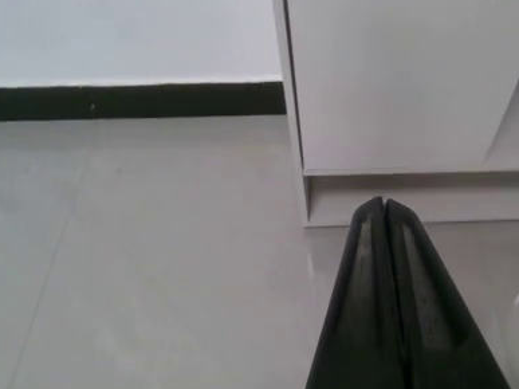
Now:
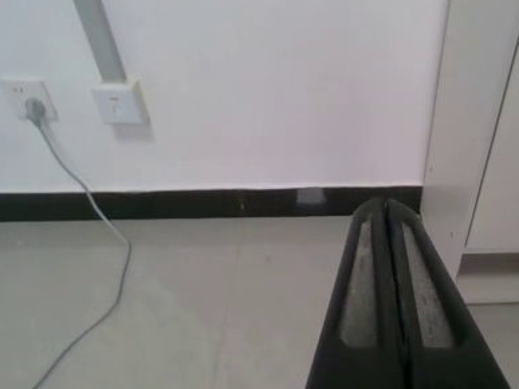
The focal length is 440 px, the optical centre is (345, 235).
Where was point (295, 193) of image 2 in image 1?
[154, 92]
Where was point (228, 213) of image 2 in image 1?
[78, 116]
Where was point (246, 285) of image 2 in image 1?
[86, 202]
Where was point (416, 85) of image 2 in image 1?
out of view
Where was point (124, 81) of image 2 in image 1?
out of view
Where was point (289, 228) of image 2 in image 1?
[147, 133]
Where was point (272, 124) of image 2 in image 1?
[92, 4]
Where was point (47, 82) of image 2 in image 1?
out of view
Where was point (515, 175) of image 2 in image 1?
[334, 83]
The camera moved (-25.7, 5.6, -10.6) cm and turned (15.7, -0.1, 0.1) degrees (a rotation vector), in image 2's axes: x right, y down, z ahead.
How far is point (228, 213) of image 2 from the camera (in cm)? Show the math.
Match in image 1: (78, 116)
Lens distortion: small
With the camera's turn undone = (78, 116) rotated by (-15.7, 0.1, -0.1) degrees = (88, 240)
Disparity in x = 88 − 228 = -140 px
Pixels from centre = 88 − 345 = -257 px
Depth = (focal length × move right − pixels from centre × move ahead) / disparity = (440 × (-25.7) − (-257) × (-10.6)) / (-140) = (-11308 − 2724.2) / (-140) = -14032.2 / (-140) = 100.2 cm
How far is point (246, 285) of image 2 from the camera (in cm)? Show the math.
Match in image 1: (86, 202)
Lens distortion: small
With the camera's turn undone = (86, 202) rotated by (-15.7, 0.1, -0.1) degrees = (83, 324)
Disparity in x = 83 − 246 = -163 px
Pixels from centre = 83 − 345 = -262 px
Depth = (focal length × move right − pixels from centre × move ahead) / disparity = (440 × (-25.7) − (-262) × (-10.6)) / (-163) = (-11308 − 2777.2) / (-163) = -14085.2 / (-163) = 86.4 cm
